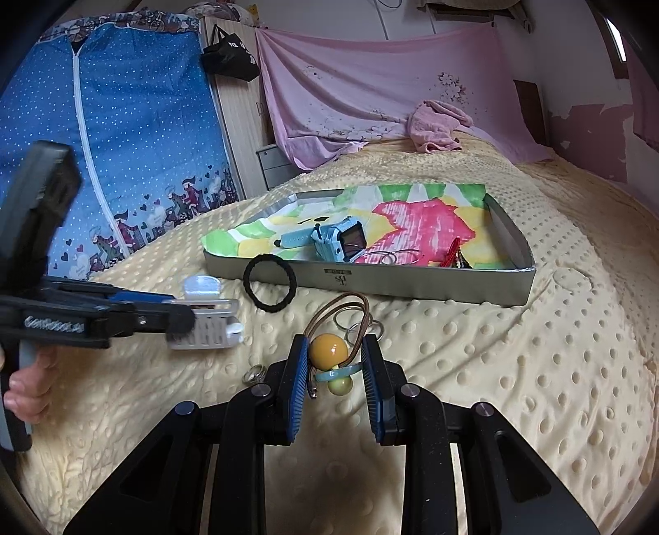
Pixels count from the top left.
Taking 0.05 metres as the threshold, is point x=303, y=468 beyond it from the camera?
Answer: yep
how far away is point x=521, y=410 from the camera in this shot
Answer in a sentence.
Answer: The depth is 0.10 metres.
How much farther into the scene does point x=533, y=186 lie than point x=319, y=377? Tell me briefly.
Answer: About 0.34 metres.
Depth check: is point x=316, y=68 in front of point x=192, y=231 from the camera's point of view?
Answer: nope
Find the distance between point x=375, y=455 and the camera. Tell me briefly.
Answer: Somewhere near 0.10 metres.
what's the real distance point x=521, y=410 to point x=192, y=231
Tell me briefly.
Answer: Straight line: 0.52 metres.
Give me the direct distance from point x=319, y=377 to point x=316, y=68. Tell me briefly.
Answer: Somewhere around 1.88 metres.
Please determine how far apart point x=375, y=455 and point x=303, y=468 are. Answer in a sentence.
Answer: They're about 0.04 metres apart.
